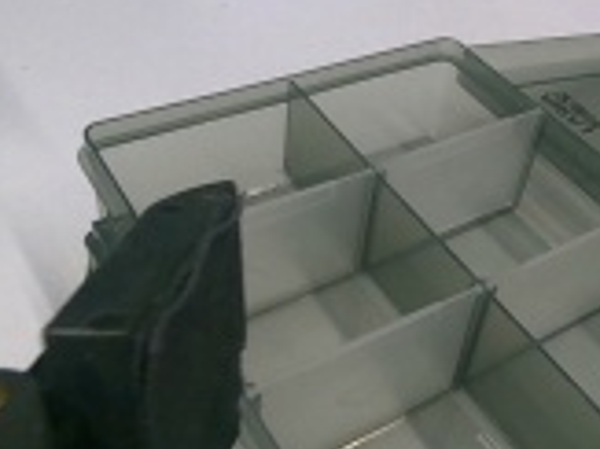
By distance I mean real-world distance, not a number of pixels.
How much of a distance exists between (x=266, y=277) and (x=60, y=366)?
0.516 feet

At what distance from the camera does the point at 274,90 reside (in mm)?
247

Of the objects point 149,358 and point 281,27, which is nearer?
point 149,358

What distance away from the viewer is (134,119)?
22.9 cm

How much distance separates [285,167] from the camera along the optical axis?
0.272 m

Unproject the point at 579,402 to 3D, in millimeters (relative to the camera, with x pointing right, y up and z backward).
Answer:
(61, -39, -170)

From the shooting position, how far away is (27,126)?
29.4 cm

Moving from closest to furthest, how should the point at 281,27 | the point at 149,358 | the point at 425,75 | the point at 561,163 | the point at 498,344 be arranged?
1. the point at 149,358
2. the point at 498,344
3. the point at 561,163
4. the point at 425,75
5. the point at 281,27

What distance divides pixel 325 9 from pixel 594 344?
0.678 ft

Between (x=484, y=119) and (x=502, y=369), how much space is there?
0.345ft

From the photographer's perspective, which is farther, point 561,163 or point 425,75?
point 425,75

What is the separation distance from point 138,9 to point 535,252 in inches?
8.07

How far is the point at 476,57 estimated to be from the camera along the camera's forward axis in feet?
0.864

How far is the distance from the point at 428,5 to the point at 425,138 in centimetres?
11.5

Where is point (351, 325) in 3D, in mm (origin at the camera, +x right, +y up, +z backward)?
(16, -29, -233)

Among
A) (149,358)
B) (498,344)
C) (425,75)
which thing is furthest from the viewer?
(425,75)

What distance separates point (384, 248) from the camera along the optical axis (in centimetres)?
22.8

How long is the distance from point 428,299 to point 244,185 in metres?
0.080

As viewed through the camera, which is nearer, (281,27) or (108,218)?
(108,218)

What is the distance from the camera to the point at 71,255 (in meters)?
0.251

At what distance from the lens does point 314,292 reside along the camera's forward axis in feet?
0.792

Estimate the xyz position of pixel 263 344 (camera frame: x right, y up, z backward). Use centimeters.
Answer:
(-0.9, -3.3, -22.8)

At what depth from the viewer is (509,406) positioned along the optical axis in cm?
19.7
